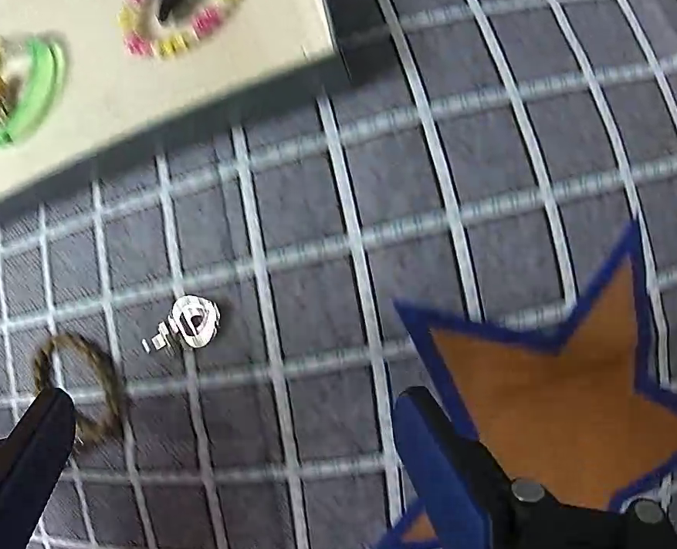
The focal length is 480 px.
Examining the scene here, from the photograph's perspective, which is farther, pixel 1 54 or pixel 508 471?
pixel 1 54

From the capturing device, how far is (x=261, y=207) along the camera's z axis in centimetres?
18.8

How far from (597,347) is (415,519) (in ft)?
0.312

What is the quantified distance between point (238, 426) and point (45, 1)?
0.282m

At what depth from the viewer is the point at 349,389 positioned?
0.177 meters

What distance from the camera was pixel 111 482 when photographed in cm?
19.2

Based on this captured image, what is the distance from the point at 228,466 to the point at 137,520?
61 millimetres

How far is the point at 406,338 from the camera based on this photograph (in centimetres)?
17.5

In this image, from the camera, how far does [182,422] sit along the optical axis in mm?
188

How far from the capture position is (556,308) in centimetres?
16.5

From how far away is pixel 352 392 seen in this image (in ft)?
0.580

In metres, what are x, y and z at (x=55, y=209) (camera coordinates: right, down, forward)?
(-0.143, -0.034, 0.210)

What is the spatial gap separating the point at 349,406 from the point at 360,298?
0.136 feet

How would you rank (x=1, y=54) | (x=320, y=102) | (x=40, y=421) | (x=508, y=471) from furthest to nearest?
(x=1, y=54) > (x=320, y=102) > (x=508, y=471) > (x=40, y=421)

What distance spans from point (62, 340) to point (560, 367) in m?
0.218

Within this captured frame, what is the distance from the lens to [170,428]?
0.189 m

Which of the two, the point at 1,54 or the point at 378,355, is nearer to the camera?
the point at 378,355

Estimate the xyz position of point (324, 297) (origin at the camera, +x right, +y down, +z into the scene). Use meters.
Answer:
(-0.005, 0.009, 0.181)

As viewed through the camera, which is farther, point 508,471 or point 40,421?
point 508,471

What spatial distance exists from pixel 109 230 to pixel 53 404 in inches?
5.22

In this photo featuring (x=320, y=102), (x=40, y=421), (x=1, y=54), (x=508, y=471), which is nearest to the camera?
(x=40, y=421)

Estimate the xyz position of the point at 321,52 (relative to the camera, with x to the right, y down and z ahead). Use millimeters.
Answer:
(-3, -76, 152)

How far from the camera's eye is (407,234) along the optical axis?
0.177 meters
